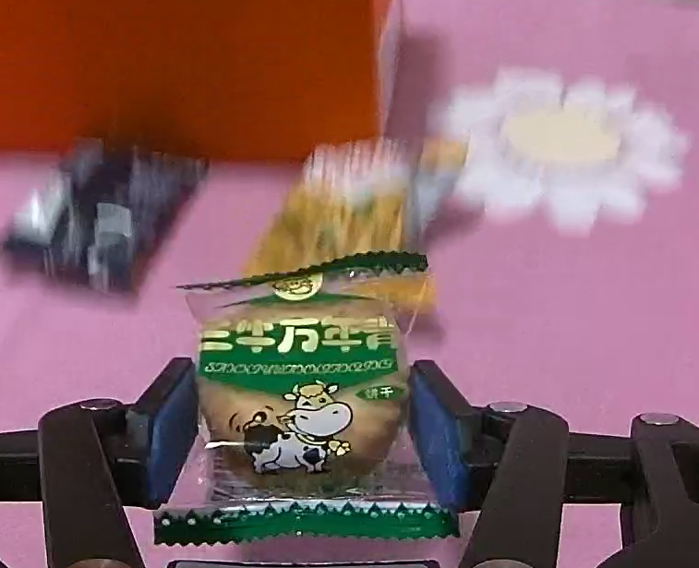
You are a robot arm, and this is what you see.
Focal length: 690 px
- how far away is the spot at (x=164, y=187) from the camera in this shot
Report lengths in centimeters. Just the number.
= 28.2
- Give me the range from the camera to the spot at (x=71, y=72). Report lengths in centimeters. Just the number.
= 28.2
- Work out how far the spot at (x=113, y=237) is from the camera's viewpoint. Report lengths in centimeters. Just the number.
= 25.6
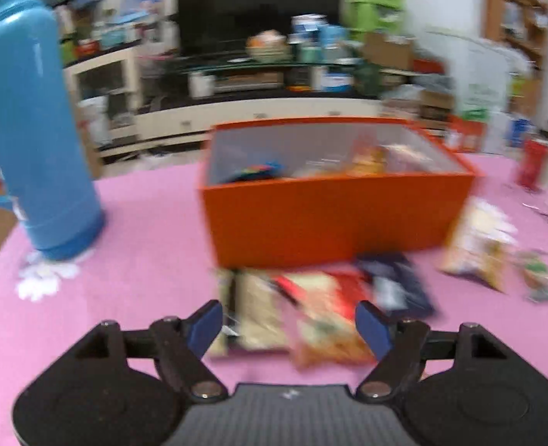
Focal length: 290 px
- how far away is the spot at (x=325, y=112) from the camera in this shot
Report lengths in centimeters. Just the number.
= 146.1
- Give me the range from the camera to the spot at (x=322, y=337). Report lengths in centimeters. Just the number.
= 19.7
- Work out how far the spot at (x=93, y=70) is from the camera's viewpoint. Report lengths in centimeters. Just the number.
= 125.1
